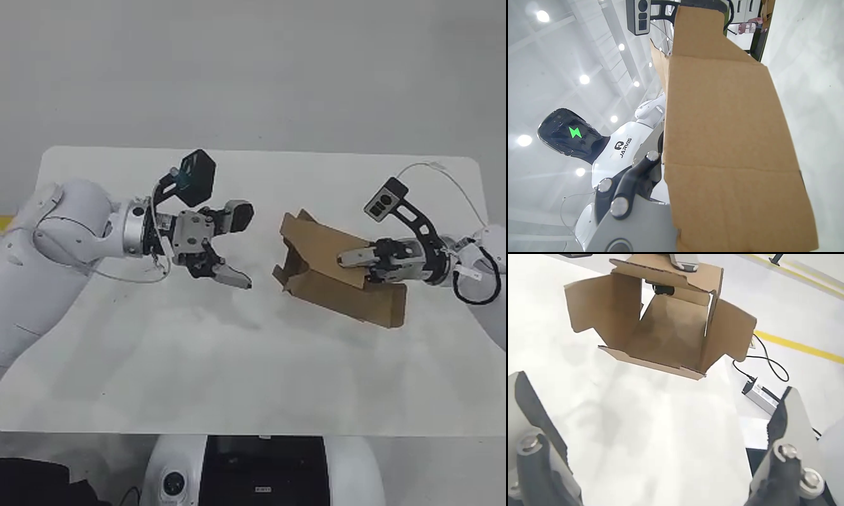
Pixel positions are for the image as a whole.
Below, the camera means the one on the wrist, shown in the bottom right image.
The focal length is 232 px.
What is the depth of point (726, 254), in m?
2.680
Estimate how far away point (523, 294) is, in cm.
46.4
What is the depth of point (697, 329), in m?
0.257
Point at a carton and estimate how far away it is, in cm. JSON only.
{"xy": [663, 321], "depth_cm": 25.9}
